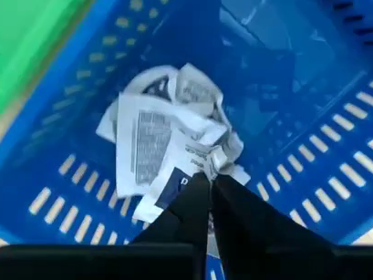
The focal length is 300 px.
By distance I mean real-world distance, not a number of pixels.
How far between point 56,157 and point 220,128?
76 millimetres

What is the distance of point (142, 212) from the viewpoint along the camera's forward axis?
0.470ft

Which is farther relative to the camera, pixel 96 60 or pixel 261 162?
pixel 261 162

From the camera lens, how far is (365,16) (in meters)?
0.11

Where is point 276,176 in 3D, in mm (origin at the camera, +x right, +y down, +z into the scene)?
(43, 18, 145)

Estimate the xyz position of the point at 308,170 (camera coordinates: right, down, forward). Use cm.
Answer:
(5.4, 1.4, 13.2)

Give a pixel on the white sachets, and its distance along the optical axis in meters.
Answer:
(170,140), 0.132 meters

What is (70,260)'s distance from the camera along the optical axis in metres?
0.04

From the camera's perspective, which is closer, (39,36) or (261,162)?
(39,36)

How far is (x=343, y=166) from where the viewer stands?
121 mm

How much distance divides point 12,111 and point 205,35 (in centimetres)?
9.9

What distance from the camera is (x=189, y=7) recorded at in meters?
0.12

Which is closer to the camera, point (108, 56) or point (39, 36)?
point (39, 36)

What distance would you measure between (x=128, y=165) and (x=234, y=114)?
0.06 metres

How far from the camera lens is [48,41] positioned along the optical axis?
0.08m

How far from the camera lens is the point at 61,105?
0.10 metres

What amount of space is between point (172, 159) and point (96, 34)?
2.72 inches

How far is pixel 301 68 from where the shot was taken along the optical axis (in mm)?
135
